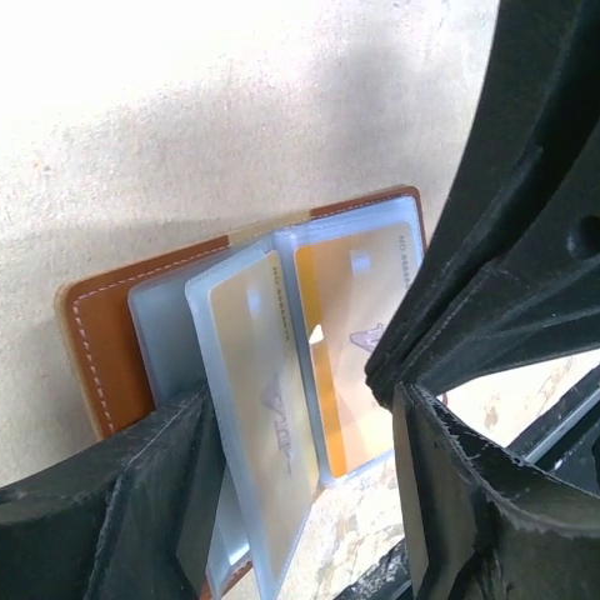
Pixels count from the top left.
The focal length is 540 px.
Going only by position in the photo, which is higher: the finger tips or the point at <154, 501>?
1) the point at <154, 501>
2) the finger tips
2) the finger tips
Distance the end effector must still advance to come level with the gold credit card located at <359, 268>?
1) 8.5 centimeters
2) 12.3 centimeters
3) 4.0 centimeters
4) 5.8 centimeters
4) 5.8 centimeters
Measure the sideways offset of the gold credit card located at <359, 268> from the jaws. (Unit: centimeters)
right 1.5 centimeters
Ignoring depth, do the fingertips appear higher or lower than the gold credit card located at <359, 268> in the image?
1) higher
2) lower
2) lower
